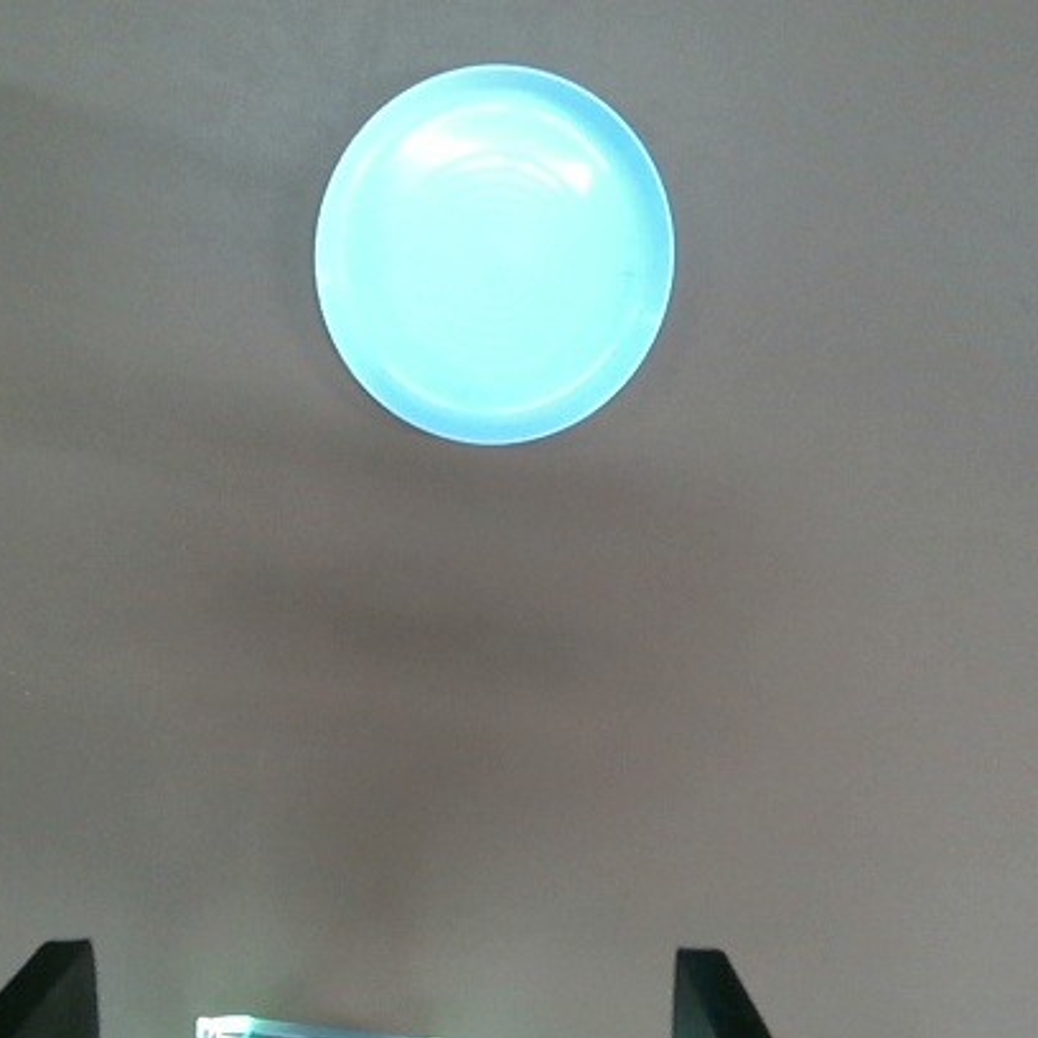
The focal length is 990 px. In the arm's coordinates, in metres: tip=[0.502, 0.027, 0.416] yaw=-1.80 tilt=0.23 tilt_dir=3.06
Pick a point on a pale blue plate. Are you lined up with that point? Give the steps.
Pale blue plate: at (494, 227)
Spot straight below the gripper: (406, 471)
Offset right in the picture ≈ 0.049 m
Offset up in the picture ≈ 0.129 m
Picture right, in the arm's axes = (cos(yaw), sin(yaw)) = (cos(-1.80), sin(-1.80)) = (-0.227, -0.974)
Picture up, in the arm's axes = (-sin(yaw), cos(yaw)) = (0.974, -0.227)
Move = offset right × picture right + offset up × picture up = 0.049 × (-0.227, -0.974) + 0.129 × (0.974, -0.227) = (0.115, -0.077) m
Target = tip + move = (0.502, 0.027) + (0.115, -0.077) = (0.617, -0.050) m
Length of the move = √(0.115² + (-0.077)²) = 0.138 m
Lined up (within 0.02 m)? 0.138 ≥ 0.02, so no
